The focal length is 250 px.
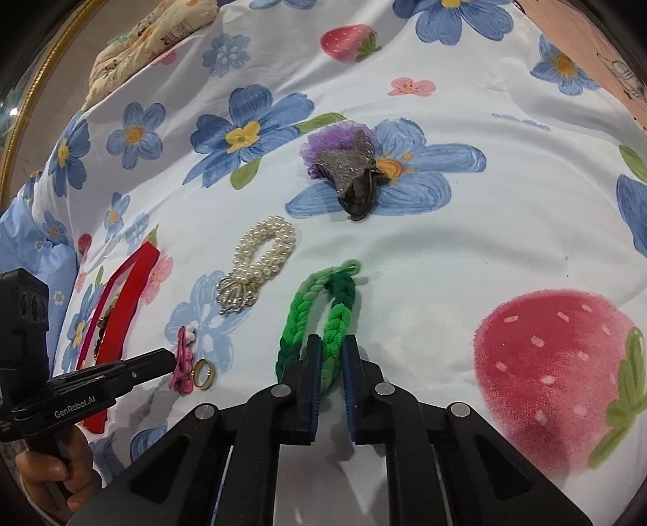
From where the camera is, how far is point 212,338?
17.4 centimetres

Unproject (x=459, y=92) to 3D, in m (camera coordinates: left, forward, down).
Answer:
(-0.204, 0.267, -0.289)

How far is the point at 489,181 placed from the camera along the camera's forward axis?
0.15 m

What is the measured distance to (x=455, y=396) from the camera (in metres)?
0.09

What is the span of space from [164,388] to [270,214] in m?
0.19

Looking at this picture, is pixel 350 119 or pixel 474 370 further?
pixel 350 119

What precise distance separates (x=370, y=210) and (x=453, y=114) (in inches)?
7.78

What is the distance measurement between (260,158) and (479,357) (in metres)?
0.34

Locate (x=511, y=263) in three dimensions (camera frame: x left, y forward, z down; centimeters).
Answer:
(-10.4, 11.4, -0.8)

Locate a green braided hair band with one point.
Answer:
[303,308]

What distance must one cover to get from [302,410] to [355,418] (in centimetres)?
1.7

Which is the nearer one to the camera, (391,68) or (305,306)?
(305,306)

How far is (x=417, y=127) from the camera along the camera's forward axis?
8.89 inches

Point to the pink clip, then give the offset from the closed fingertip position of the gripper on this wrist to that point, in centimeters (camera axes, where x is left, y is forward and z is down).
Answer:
[184,358], offset (11.8, 4.1, 2.9)

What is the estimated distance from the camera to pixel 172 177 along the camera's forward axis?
1.439 feet

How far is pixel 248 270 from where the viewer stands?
191mm

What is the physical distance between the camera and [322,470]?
88 millimetres

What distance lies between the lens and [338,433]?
9.8cm

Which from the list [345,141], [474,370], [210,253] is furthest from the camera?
[210,253]
